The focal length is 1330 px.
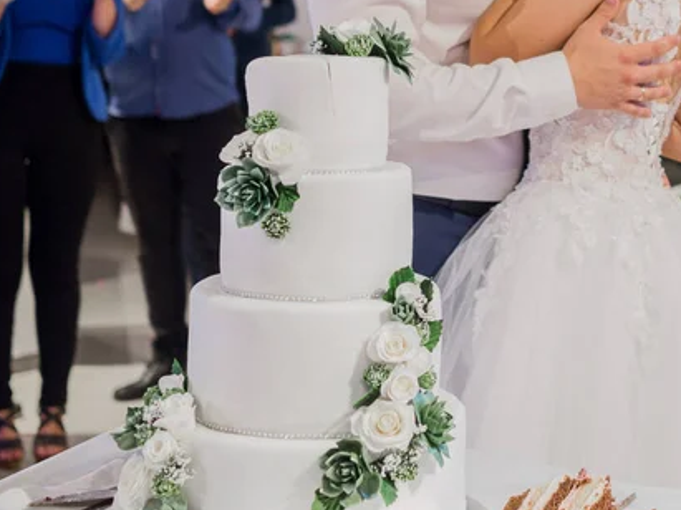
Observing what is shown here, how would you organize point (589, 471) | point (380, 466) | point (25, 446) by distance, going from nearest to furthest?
point (380, 466) → point (589, 471) → point (25, 446)

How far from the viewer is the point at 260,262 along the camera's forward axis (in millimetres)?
1545

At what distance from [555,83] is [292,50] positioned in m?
3.98

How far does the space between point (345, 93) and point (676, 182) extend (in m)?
2.65

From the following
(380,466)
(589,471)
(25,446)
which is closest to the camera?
(380,466)

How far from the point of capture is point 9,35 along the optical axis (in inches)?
146

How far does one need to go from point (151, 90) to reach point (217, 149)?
30 cm

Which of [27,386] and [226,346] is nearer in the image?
[226,346]

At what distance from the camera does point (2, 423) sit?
3957mm

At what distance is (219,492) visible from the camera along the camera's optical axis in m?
1.50

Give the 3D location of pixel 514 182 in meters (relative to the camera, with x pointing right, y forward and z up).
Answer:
(0.30, 2.30, 0.12)

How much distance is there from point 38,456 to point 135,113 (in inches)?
50.1

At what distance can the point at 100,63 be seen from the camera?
3.84 metres

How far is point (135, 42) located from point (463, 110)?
273 centimetres

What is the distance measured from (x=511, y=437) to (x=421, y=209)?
0.44 meters

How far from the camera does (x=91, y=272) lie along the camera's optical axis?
689cm

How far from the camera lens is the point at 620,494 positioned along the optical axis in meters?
1.72

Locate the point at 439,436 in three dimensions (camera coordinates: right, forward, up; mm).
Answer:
(112, 1500, -205)

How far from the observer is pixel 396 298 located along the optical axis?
1528 millimetres

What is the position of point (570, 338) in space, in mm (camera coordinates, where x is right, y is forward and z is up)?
(369, 2128, -134)

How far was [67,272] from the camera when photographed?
388cm

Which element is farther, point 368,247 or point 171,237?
point 171,237

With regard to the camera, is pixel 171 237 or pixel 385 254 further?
pixel 171 237
